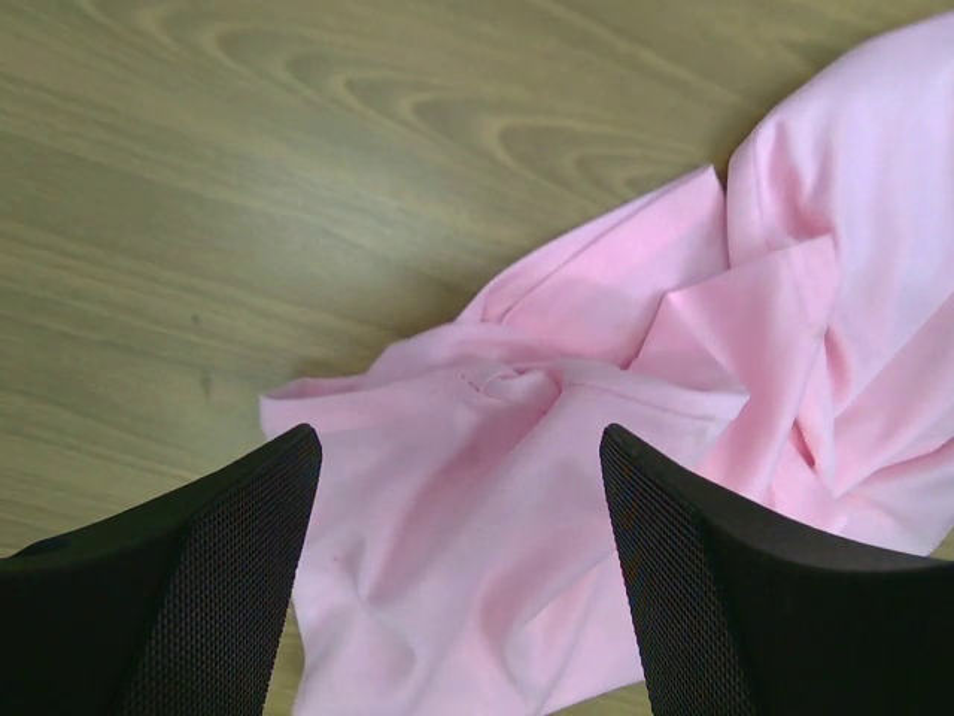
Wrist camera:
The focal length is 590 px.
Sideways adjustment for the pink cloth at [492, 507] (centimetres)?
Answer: right 1.1
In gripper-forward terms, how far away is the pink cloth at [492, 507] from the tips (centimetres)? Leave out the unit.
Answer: 1.5
